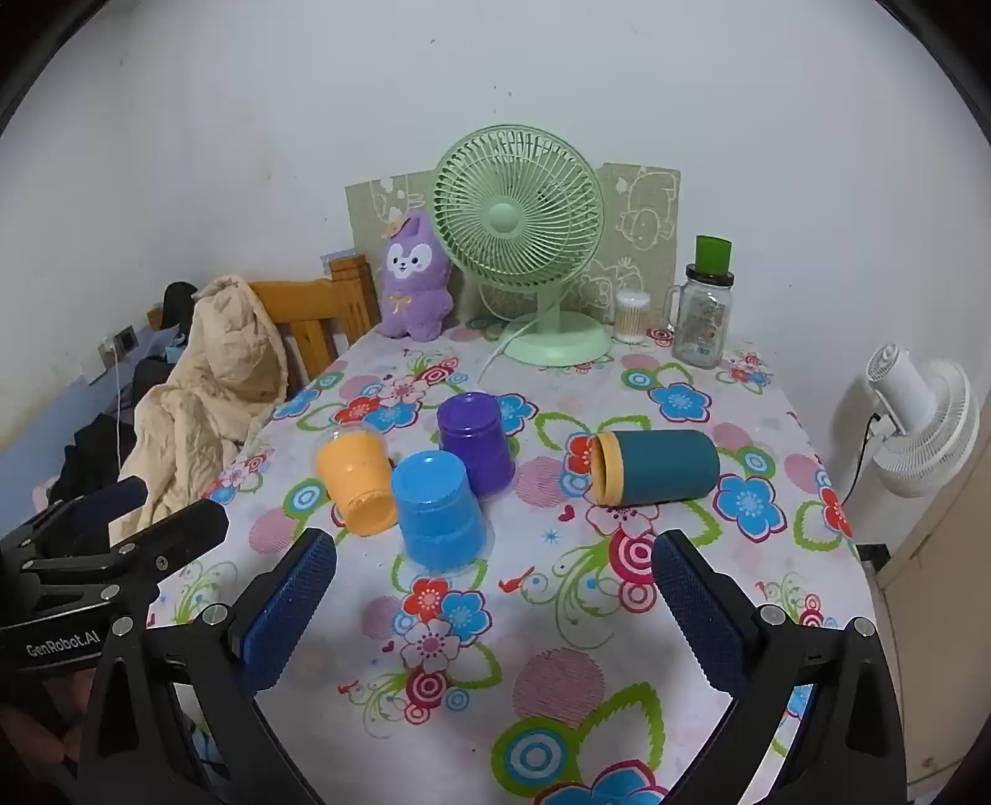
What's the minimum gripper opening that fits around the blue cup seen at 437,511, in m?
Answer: around 0.058 metres
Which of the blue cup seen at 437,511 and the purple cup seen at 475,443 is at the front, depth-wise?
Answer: the blue cup
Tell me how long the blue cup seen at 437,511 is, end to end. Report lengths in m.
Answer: around 0.093 metres
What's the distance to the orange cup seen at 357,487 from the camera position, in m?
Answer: around 0.291 metres
